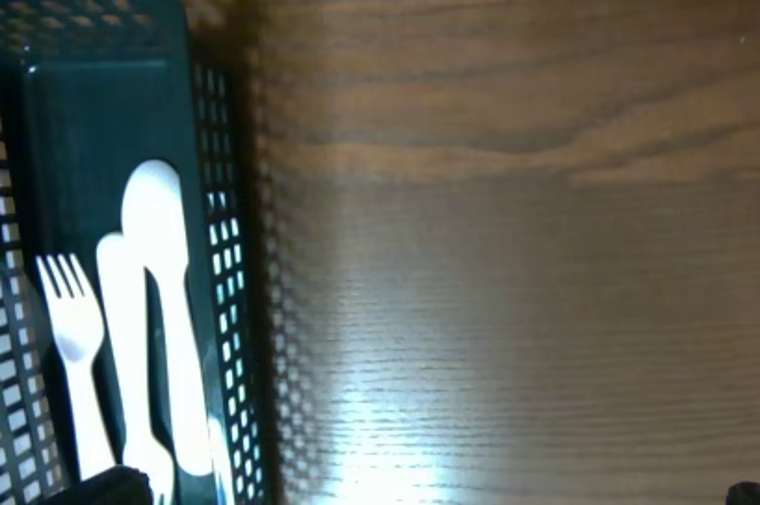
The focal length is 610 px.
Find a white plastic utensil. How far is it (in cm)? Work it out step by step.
Pixel: (153, 214)
Opposite edges: (146, 162), (180, 467)
Apparent span = sqrt((180 - 146)^2 + (467 - 162)^2) = 307 px
Real span ≈ 15.3 cm
Distance = focal length * real span / apparent span = 610 * 15.3 / 307 = 30.4 cm
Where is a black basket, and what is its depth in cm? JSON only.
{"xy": [30, 82], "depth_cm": 27.6}
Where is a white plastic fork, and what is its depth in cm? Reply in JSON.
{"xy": [71, 301], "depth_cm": 29.3}
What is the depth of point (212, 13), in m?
0.27
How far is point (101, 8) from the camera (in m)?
0.21
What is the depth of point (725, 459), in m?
0.31
